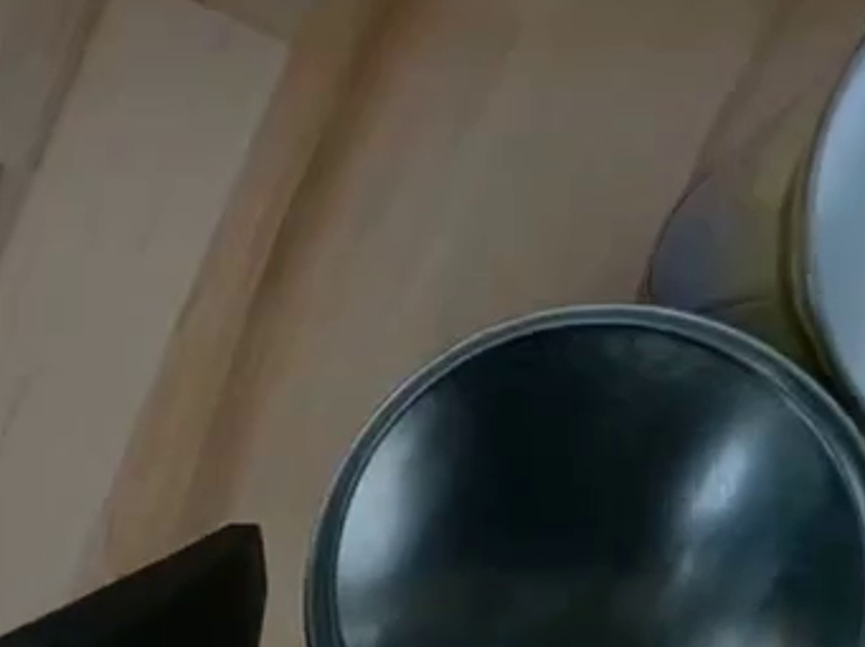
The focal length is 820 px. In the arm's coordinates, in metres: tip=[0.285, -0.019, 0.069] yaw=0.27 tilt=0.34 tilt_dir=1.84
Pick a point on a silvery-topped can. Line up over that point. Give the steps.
Silvery-topped can: pixel (607, 592)
Where the gripper would land: (573, 577)
Error right in the image ≈ 0.002 m
Error up in the image ≈ 0.003 m
Image right, in the arm's axes = (cos(yaw), sin(yaw)) = (cos(0.27), sin(0.27)) = (0.964, 0.267)
Image up, in the arm's axes = (-sin(yaw), cos(yaw)) = (-0.267, 0.964)
Move = error right * image right + error up * image up = 0.002 * (0.964, 0.267) + 0.003 * (-0.267, 0.964) = (0.001, 0.003) m
Target = tip + move = (0.285, -0.019) + (0.001, 0.003) = (0.286, -0.016) m
Length of the move = sqrt(0.001^2 + 0.003^2) = 0.003 m
Lined up already (within 0.02 m)? 0.003 < 0.02, so yes
